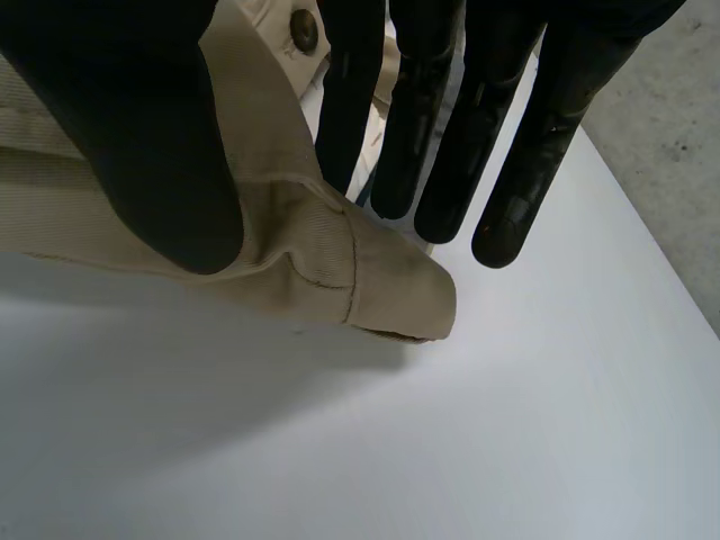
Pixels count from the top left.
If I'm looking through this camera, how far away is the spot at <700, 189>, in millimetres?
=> Roughly 512 millimetres from the viewpoint.
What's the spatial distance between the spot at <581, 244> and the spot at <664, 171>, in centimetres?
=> It comes to 22.2 centimetres.
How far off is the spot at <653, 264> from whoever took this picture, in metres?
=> Depth: 0.495 metres.
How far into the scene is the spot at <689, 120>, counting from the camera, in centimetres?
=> It's 51.3 centimetres away.
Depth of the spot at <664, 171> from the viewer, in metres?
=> The depth is 0.535 metres.
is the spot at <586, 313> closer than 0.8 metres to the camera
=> Yes.
